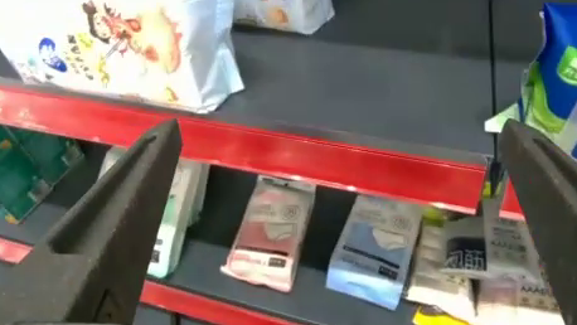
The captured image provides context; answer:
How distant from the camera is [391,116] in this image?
0.348 m

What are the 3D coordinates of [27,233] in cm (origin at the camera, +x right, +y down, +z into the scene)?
(-49.8, 13.5, 82.8)

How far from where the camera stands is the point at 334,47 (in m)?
0.435

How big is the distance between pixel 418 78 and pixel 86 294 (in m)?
0.361

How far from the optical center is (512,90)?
1.194ft

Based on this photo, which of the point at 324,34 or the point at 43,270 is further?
the point at 324,34

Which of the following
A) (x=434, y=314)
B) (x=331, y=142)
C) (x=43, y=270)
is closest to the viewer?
(x=43, y=270)

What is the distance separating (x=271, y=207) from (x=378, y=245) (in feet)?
0.665

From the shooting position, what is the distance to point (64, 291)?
7.3 cm

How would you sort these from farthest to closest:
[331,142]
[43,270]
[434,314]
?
[434,314] → [331,142] → [43,270]

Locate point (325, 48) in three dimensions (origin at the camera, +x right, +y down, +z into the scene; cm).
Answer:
(3.9, -11.9, 43.3)

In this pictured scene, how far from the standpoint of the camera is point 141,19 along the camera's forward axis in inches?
12.40

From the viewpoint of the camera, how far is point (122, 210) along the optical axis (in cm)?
9.2

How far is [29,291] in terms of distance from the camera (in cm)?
7.3

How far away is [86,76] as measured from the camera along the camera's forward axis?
372 millimetres

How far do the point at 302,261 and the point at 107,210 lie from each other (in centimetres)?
65.0

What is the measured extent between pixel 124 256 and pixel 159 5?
25.6cm

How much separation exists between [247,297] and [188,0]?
519 mm

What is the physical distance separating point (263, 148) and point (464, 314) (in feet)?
1.424

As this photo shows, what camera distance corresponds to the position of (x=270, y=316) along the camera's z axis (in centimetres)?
68.3

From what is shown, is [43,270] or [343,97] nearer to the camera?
[43,270]

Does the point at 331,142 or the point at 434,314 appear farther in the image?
the point at 434,314

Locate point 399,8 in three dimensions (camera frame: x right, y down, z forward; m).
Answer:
(0.133, -0.184, 0.489)
